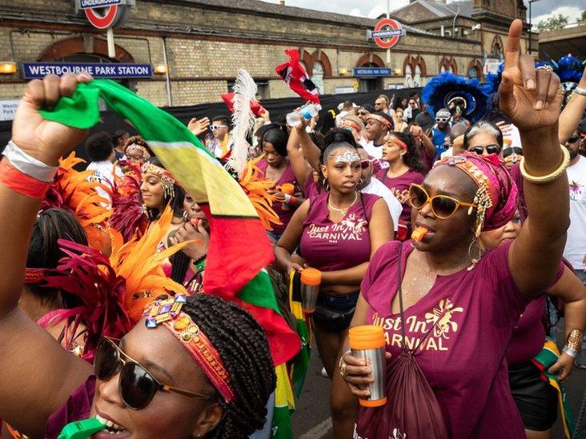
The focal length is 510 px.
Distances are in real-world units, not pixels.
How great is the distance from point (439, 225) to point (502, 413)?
2.54 ft

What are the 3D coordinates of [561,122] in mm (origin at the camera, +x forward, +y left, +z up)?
(1895, -999, 360)

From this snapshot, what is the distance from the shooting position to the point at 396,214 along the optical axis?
4196mm

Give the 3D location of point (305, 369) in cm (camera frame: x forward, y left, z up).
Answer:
(249, -6, -74)

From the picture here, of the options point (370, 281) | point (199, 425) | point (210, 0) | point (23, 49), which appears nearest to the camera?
point (199, 425)

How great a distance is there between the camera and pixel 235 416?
1.51 m

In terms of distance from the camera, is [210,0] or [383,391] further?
[210,0]

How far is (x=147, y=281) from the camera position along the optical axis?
6.69 ft

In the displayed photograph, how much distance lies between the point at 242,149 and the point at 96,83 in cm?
234

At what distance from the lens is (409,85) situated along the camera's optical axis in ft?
98.4

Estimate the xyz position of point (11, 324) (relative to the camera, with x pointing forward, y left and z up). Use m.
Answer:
(1.38, 0.77, -0.29)

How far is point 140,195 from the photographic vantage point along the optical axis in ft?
15.0

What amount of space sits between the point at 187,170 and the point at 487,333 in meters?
1.29

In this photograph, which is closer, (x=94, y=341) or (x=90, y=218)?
(x=94, y=341)

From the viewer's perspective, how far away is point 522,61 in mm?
1432

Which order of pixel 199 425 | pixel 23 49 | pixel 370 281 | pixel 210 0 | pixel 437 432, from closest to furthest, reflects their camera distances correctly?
1. pixel 199 425
2. pixel 437 432
3. pixel 370 281
4. pixel 23 49
5. pixel 210 0

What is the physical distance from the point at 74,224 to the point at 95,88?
1.31m

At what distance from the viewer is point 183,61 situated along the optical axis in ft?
56.4

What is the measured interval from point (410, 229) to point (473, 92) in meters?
2.73

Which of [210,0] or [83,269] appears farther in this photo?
[210,0]

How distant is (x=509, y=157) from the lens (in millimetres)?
4401

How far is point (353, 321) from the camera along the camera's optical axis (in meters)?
2.43

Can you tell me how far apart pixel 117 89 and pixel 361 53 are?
2641 cm
